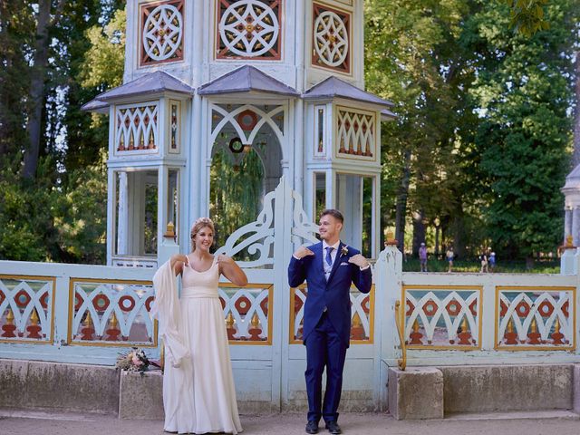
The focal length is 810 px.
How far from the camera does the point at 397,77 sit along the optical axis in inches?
1353

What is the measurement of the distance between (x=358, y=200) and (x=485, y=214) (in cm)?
3140

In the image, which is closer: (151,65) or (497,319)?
(497,319)

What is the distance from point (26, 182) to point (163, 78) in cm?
2249

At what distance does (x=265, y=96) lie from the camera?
1021cm

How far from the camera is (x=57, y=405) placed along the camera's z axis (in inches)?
303

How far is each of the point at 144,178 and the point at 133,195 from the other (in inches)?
17.0

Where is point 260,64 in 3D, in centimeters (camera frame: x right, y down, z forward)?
(-38, -199, 1049)

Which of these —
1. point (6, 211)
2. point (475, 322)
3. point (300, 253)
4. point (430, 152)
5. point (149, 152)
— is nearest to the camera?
point (300, 253)

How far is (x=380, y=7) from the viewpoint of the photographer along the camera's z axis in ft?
110

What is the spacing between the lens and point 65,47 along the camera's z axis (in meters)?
38.1

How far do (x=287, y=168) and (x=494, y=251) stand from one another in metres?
36.8

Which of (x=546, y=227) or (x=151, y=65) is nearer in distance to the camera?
(x=151, y=65)

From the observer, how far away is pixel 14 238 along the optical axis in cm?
2578

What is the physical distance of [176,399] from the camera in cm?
680

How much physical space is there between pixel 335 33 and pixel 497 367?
5.21 meters

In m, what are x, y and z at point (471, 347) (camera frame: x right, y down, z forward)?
(1.80, 1.29, 8.00)

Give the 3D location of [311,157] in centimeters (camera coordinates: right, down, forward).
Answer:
(28, -78, 1046)

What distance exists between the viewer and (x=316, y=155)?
1043 centimetres

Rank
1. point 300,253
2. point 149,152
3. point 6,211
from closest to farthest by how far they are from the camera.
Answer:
point 300,253
point 149,152
point 6,211

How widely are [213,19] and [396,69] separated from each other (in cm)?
2563

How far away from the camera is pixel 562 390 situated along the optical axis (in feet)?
26.5

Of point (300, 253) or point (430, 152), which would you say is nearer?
point (300, 253)
